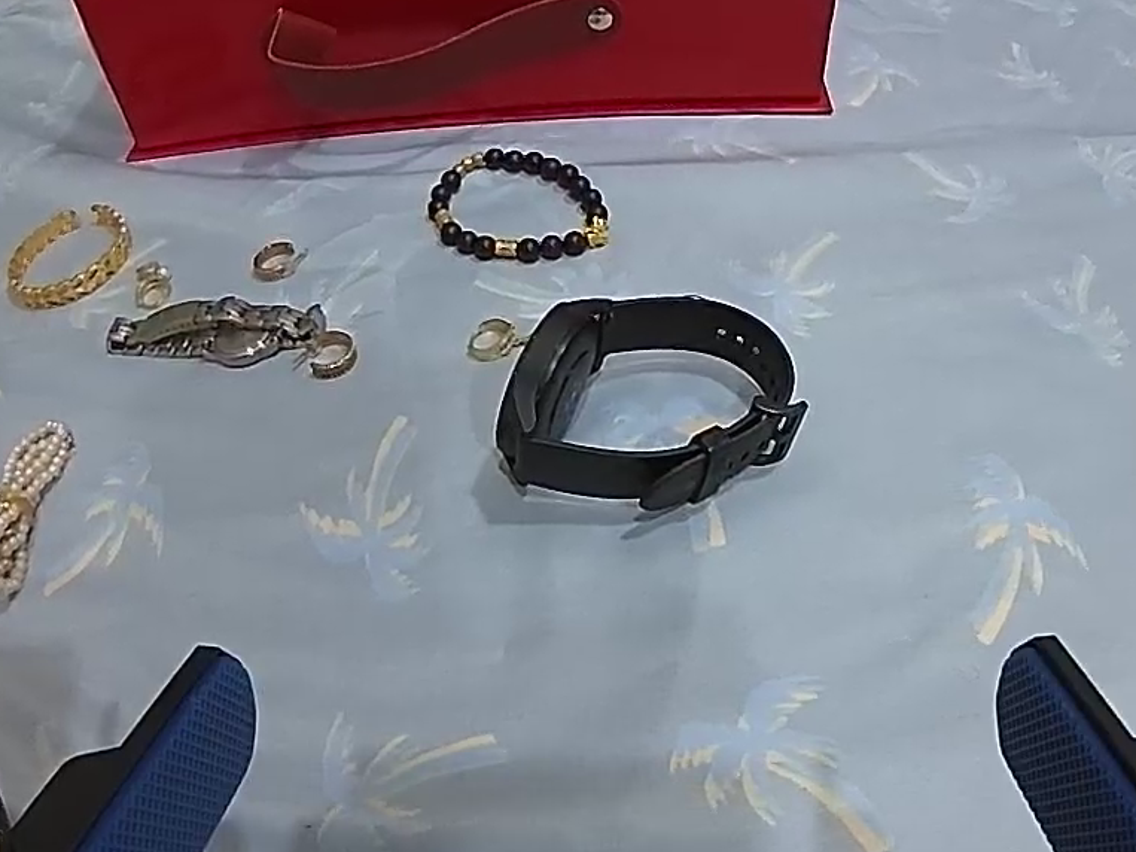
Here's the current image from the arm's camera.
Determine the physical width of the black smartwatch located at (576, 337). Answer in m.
about 0.079 metres
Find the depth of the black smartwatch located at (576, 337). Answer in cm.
about 25.0 centimetres
